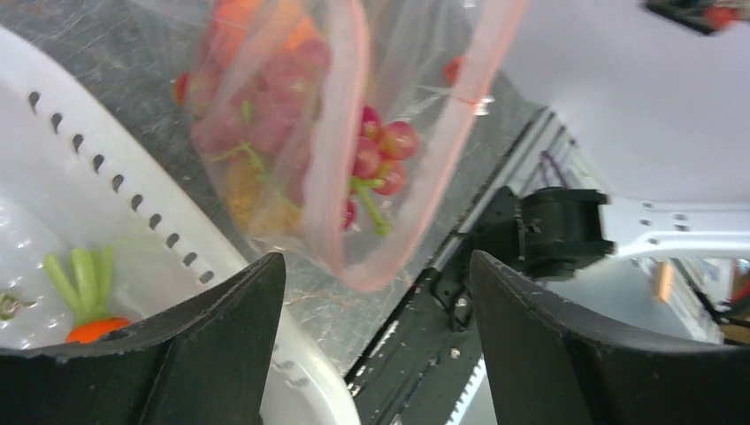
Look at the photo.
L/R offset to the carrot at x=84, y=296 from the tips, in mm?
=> Close to 187 mm to the left.
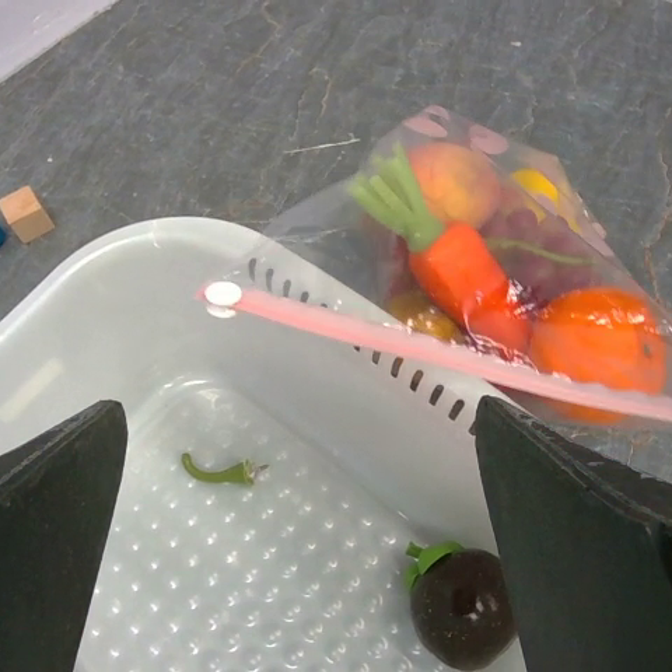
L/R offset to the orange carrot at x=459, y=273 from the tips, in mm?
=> Close to 86 mm to the right.
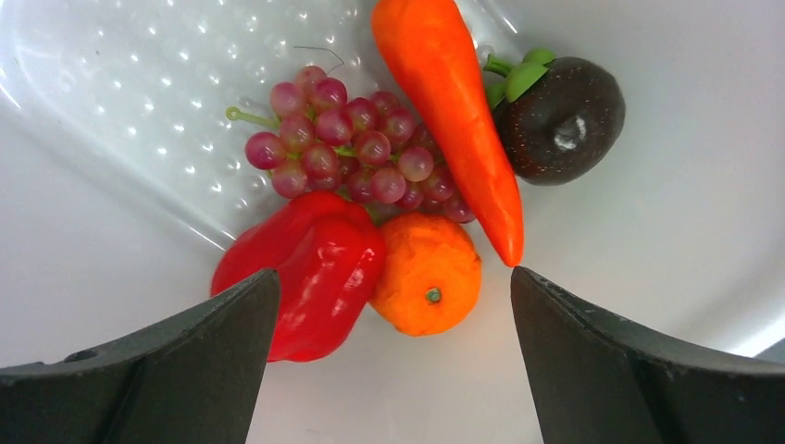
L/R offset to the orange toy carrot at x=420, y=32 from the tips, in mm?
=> Close to 12 mm to the right.
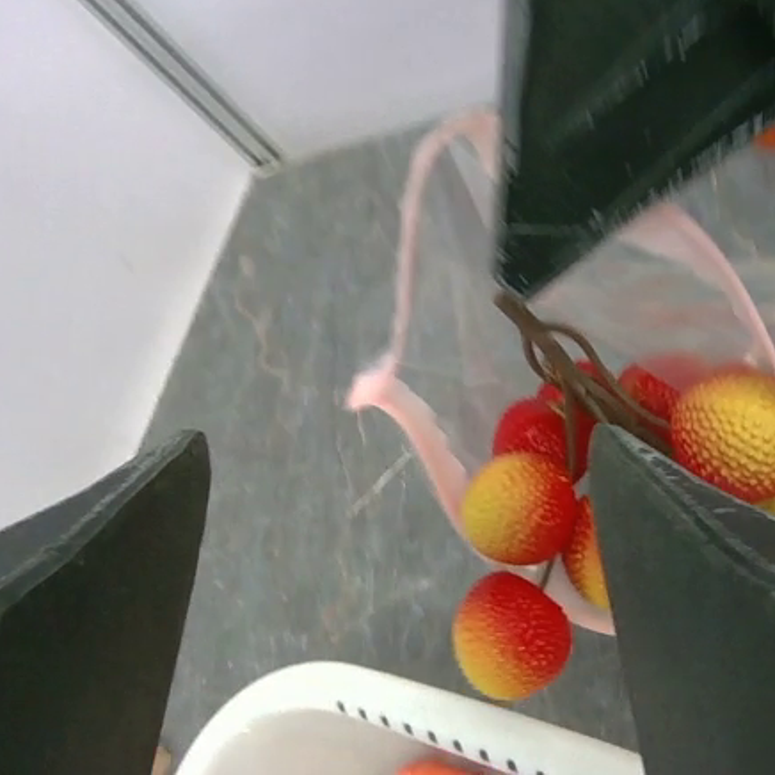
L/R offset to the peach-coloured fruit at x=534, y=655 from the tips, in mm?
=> Close to 34 mm to the right.
